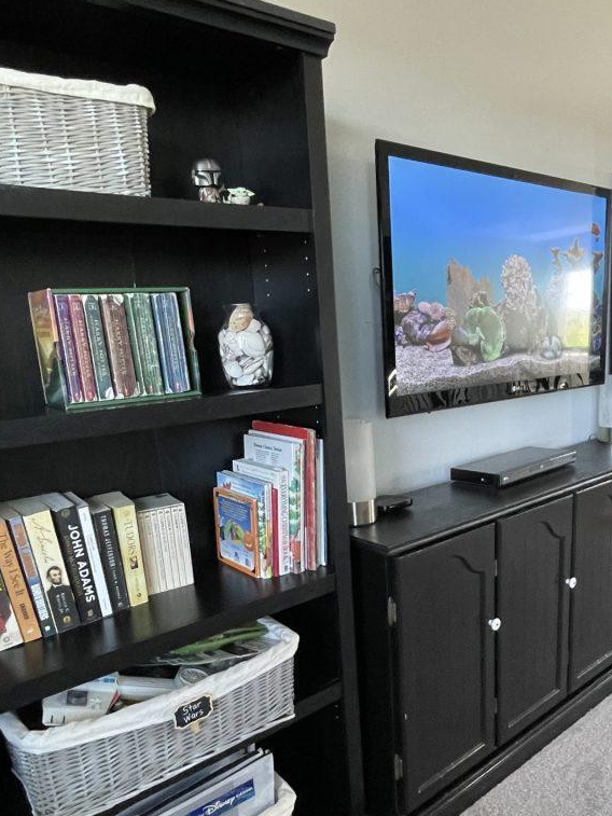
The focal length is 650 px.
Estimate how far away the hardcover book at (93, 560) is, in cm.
123.3
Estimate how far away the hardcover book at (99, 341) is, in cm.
113.9
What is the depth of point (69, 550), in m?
1.21
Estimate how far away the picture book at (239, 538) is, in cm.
147.4
